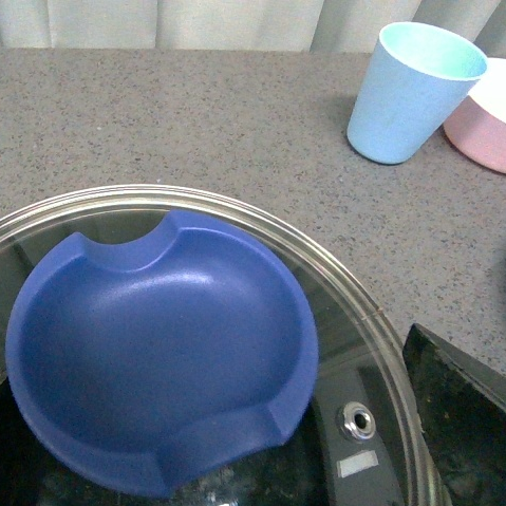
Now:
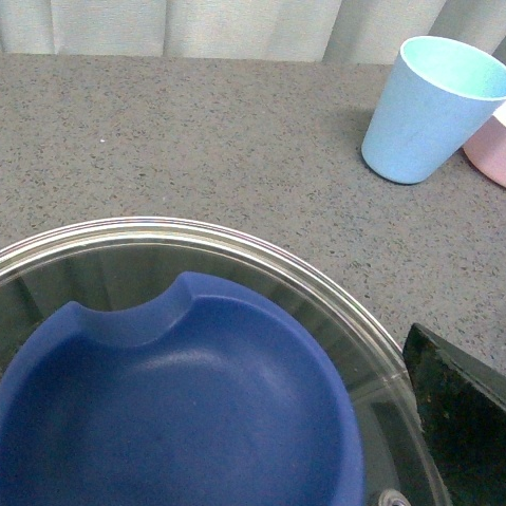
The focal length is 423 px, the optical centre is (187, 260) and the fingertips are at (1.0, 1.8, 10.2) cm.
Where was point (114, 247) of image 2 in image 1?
[110, 213]
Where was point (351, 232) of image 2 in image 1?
[336, 209]
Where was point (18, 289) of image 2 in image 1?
[18, 258]
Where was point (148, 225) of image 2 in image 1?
[142, 192]
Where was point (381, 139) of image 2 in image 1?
[365, 122]
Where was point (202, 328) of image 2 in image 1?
[188, 255]
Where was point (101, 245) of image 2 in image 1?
[98, 211]
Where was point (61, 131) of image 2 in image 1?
[60, 120]
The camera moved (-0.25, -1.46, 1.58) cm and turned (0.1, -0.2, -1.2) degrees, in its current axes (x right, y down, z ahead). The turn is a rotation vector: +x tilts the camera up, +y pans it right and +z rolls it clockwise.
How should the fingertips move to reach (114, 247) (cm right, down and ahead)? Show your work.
In image 1: (110, 213)
Lens distortion: small
Corrected for the turn = (110, 213) rotated by (-0.1, 0.2, 1.2) degrees = (113, 212)
Parallax in y = 212 - 247 = -35 px
Pixels from centre = 212 - 260 = -48 px
Depth = (focal length · move down - pixels from centre · move ahead) / parallax = (423 · (-1.46) - (-48) · 1.58) / (-35) = (-617.58 - (-75.84)) / (-35) = -541.74 / (-35) = 15.5 cm
Right of the camera = (x - centre x) · depth / focal length = (114 - 187) · 15.5 / 423 = -2.7 cm
Down from the camera = (y - centre y) · depth / focal length = (247 - 260) · 15.5 / 423 = -0.5 cm
Offset = (right, down, depth) - fingertips = (-2.7, -0.5, 15.5) - (1.0, 1.8, 10.2) = (-3.7, -2.3, 5.3) cm
Between the fingers? no
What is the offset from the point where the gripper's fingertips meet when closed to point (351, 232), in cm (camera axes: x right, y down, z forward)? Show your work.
In image 1: (336, 209)
Lens distortion: small
Corrected for the turn = (336, 209) rotated by (-0.1, 0.2, 1.2) degrees = (339, 213)
Parallax in y = 213 - 232 = -19 px
Pixels from centre = 213 - 260 = -47 px
Depth = (focal length · move down - pixels from centre · move ahead) / parallax = (423 · (-1.46) - (-47) · 1.58) / (-19) = (-617.58 - (-74.26)) / (-19) = -543.32 / (-19) = 28.6 cm
Right of the camera = (x - centre x) · depth / focal length = (351 - 187) · 28.6 / 423 = 11.1 cm
Down from the camera = (y - centre y) · depth / focal length = (232 - 260) · 28.6 / 423 = -1.9 cm
Offset = (right, down, depth) - fingertips = (11.1, -1.9, 28.6) - (1.0, 1.8, 10.2) = (10.1, -3.7, 18.4) cm
Between the fingers? no
